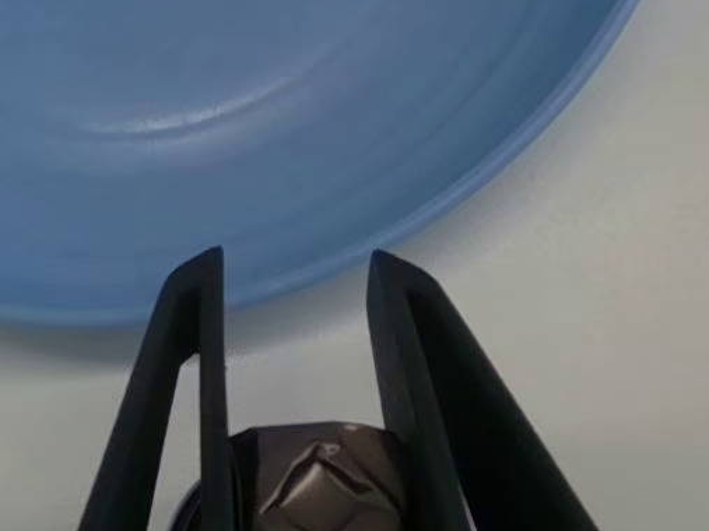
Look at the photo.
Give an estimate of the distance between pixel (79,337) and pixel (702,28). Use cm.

Somewhere around 13.3 centimetres.

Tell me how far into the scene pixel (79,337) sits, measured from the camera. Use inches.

Maybe 6.7 inches.

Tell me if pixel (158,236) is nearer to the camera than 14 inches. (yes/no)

yes

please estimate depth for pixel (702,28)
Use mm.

Its depth is about 183 millimetres.

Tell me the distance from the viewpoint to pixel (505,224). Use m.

Pixel (505,224) sits about 0.175 metres away.

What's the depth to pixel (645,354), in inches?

It's roughly 6.7 inches from the lens.

